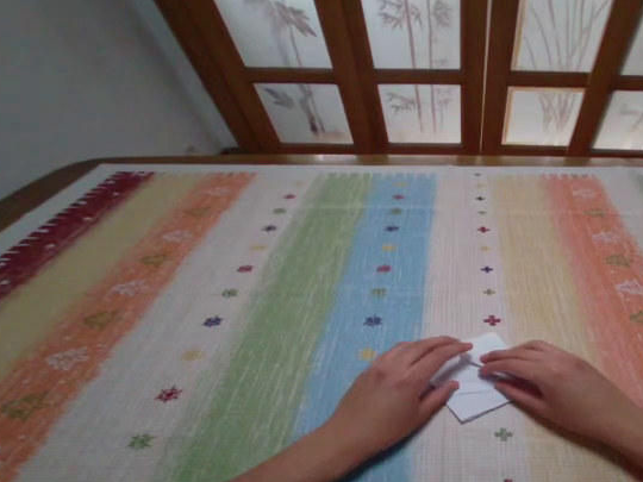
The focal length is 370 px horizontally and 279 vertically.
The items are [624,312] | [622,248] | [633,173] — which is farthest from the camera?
[633,173]

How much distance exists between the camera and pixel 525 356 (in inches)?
11.13

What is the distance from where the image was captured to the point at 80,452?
1.319 feet

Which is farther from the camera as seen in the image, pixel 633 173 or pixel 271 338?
pixel 633 173

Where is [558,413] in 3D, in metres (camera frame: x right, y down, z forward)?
(0.187, 0.186, 0.237)

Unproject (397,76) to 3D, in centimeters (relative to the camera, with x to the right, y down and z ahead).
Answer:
(38.6, -101.0, 205.0)

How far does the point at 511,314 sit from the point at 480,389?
13.7cm

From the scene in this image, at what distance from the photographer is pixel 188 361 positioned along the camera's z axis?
47.0cm

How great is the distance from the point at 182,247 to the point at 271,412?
1.320ft

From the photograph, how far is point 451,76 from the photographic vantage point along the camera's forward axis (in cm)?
195.2

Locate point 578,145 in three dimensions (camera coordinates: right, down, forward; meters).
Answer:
(1.374, -0.740, 1.935)

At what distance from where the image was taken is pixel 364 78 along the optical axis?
208.4cm

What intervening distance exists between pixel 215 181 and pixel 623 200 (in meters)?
0.754

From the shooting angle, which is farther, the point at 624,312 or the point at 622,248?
the point at 622,248

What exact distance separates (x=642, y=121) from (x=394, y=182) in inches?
75.16

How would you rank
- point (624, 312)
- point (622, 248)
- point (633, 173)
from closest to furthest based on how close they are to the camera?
point (624, 312)
point (622, 248)
point (633, 173)

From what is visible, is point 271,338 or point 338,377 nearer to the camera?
point 338,377

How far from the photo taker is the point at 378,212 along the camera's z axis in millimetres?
674

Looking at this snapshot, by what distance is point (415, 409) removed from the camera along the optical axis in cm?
28.5

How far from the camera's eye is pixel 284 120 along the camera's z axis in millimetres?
2396

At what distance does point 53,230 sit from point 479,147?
6.547 feet

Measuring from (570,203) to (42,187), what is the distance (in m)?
0.968

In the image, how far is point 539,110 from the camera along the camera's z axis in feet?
6.377
